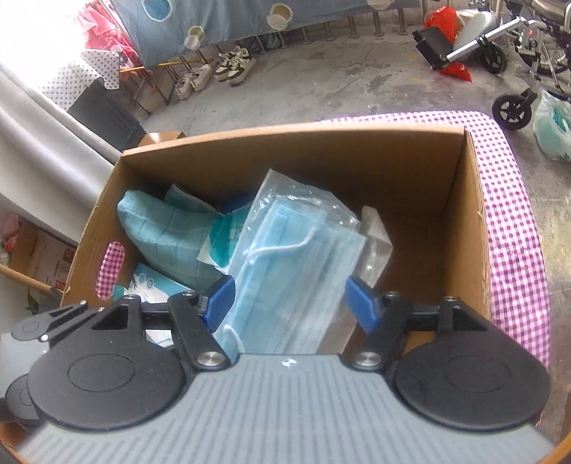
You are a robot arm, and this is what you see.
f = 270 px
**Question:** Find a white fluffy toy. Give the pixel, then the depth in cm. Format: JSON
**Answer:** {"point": null, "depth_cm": null}

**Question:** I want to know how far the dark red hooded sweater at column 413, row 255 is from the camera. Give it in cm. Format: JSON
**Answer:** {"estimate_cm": null}

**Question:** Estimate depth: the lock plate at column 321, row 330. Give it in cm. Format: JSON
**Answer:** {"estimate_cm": null}

**Question:** Point to a checked tablecloth, then give the depth in cm. Format: JSON
**Answer:** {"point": [514, 228], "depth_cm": 21.6}

